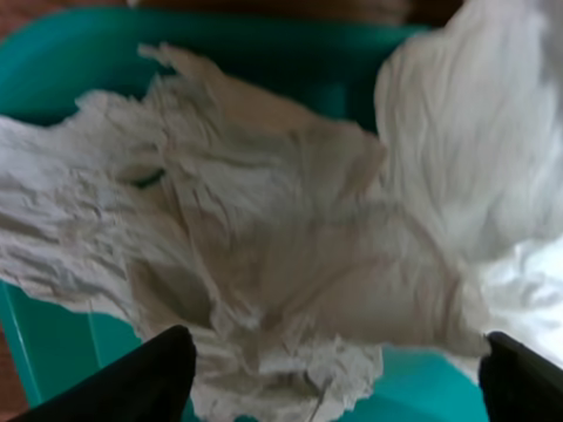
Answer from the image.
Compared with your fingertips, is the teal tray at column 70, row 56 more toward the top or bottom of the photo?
The teal tray at column 70, row 56 is closer to the top edge than the fingertips.

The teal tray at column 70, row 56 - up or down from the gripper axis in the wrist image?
Up from the camera's view.

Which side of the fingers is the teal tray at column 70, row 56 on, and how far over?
5.9 centimeters left, more or less.

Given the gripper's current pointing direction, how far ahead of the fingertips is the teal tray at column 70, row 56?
2.1 centimeters or so.

